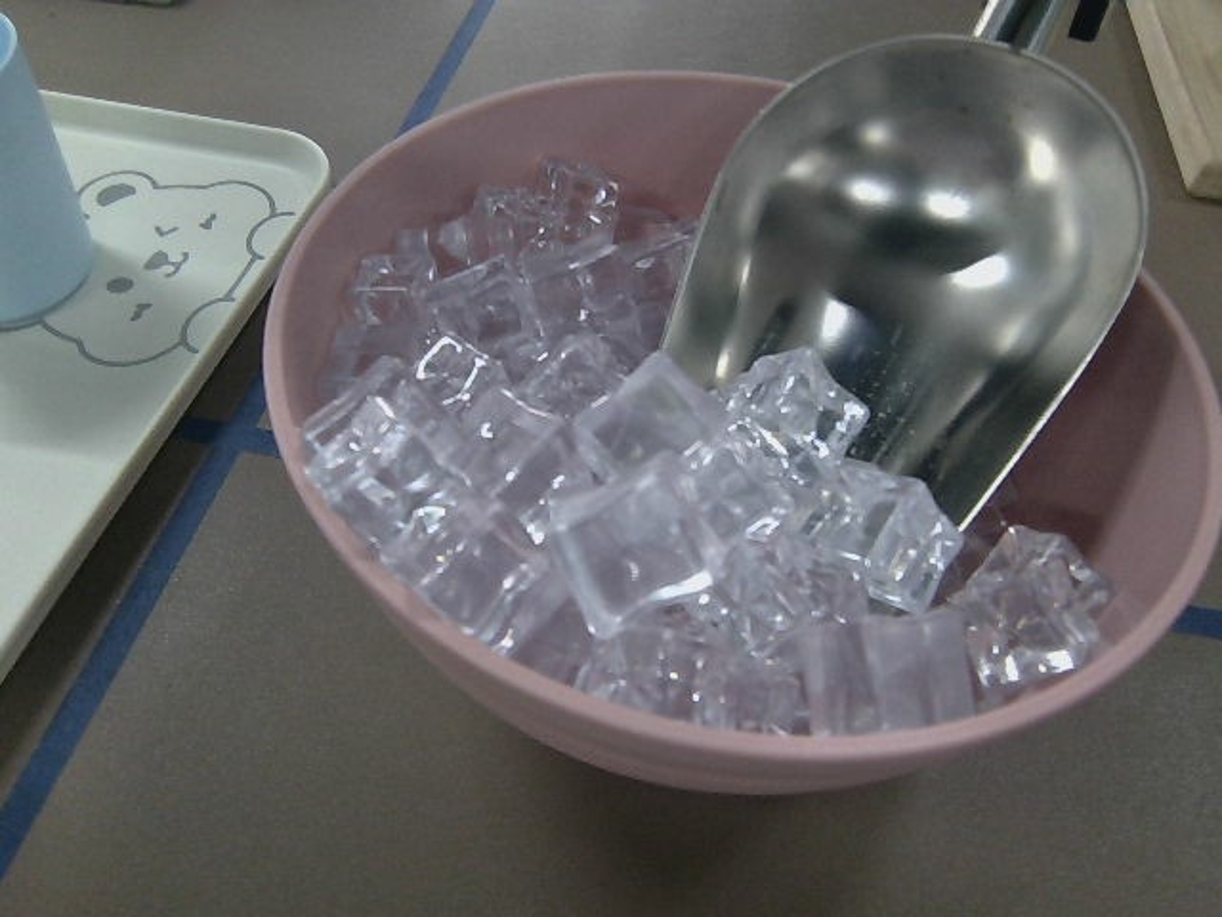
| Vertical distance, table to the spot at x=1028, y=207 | 0.102 meters |
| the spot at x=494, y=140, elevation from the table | 0.085 meters |
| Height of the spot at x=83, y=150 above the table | 0.000 meters |
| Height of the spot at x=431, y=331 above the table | 0.071 meters |
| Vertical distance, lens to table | 0.232 meters |
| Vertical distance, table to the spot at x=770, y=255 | 0.083 meters |
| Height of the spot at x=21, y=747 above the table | 0.000 meters |
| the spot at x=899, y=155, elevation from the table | 0.104 meters |
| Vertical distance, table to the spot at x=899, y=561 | 0.069 meters |
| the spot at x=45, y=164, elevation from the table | 0.049 meters |
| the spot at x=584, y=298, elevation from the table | 0.063 meters |
